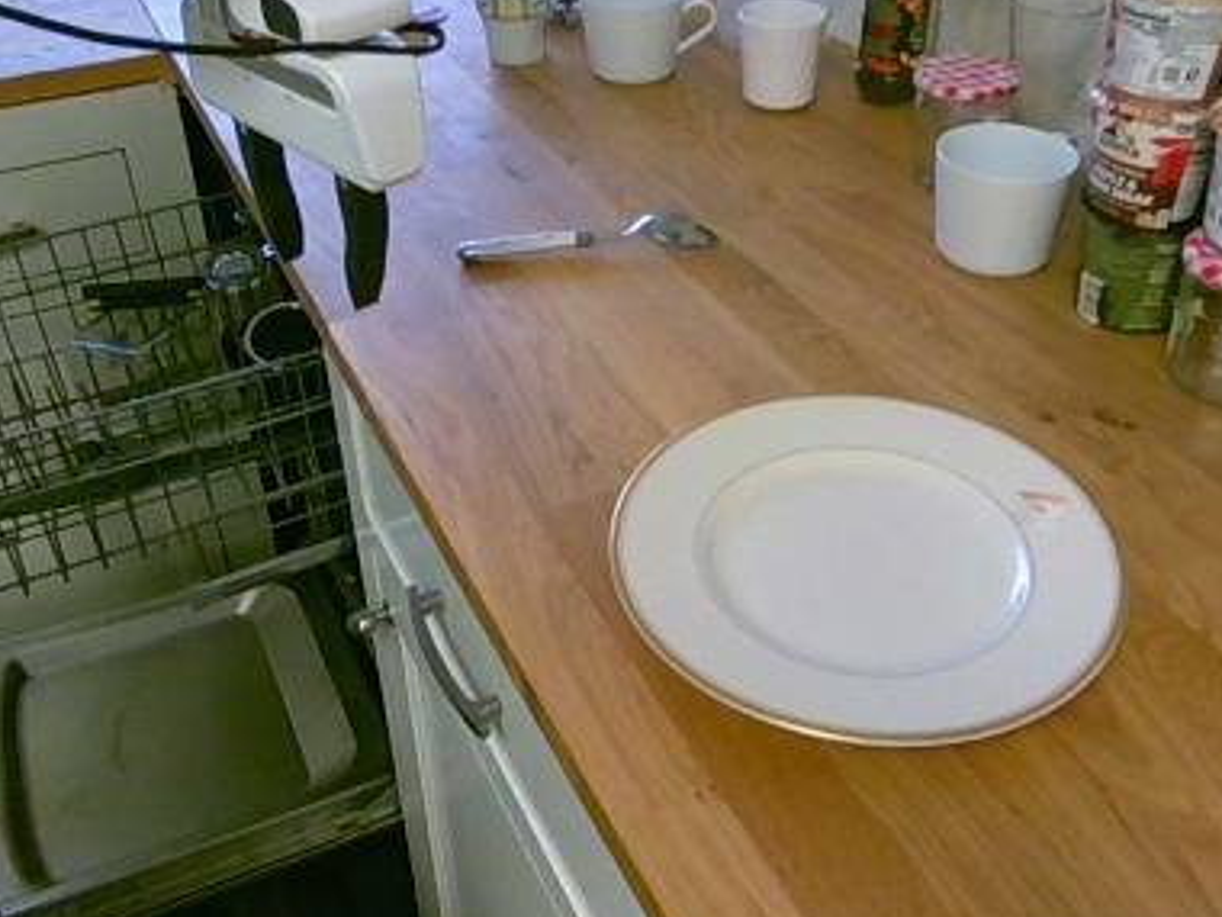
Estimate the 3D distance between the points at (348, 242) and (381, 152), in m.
0.090
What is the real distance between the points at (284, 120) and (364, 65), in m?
0.093
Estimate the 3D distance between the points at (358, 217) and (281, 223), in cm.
10.6
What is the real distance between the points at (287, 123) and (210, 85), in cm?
8.9
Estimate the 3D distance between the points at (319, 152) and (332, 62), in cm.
7.3
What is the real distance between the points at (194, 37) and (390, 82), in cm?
17.8
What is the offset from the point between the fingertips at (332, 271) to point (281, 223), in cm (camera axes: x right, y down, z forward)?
-3.5, -3.1, 0.7
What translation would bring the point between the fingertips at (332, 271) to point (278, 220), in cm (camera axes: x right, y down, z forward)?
-3.6, -3.3, 0.4
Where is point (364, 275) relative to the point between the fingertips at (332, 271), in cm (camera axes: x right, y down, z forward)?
3.1, 0.4, -4.5
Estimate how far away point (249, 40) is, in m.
0.672
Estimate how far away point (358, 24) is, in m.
0.625
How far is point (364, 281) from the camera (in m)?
0.737
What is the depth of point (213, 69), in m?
0.741
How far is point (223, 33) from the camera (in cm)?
71.4
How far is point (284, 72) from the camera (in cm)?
68.4
